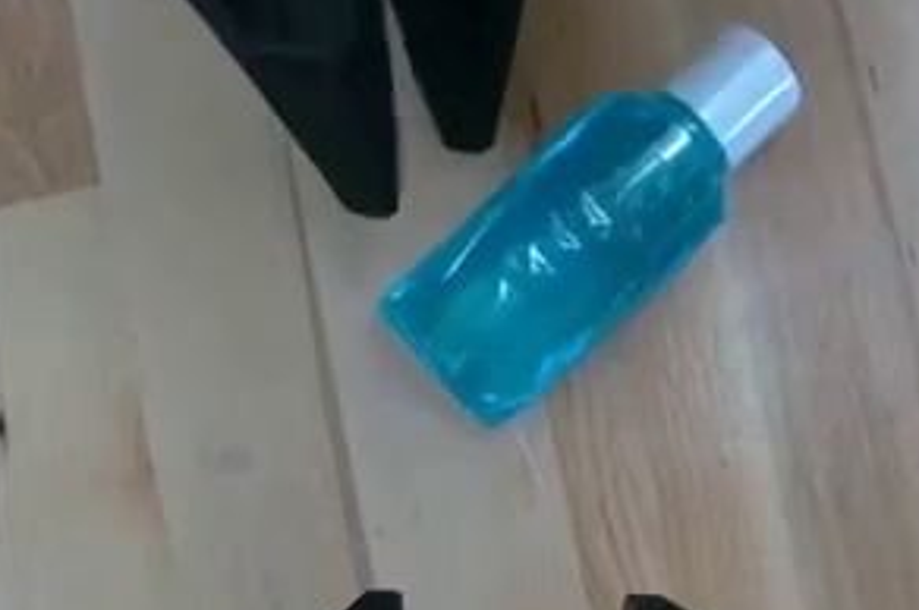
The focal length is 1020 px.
Operator: If someone claimed the white cap near column 741, row 83 is larger than the bottle near column 599, row 218, would they be in error?
Robot: Yes
Operator: If the image were mirrored left-to-right, which side would the bottle near column 599, row 218 be on relative to the white cap near column 741, row 83, right or left?
Robot: Right
Operator: Consider two statements: the white cap near column 741, row 83 is to the right of the bottle near column 599, row 218, and the white cap near column 741, row 83 is to the left of the bottle near column 599, row 218. Which statement fails, the first claim or the second claim?
Robot: The second claim
Operator: Which item needs only a narrow doorway for the arm to carry it through, the bottle near column 599, row 218 or the white cap near column 741, row 83?
Robot: The white cap
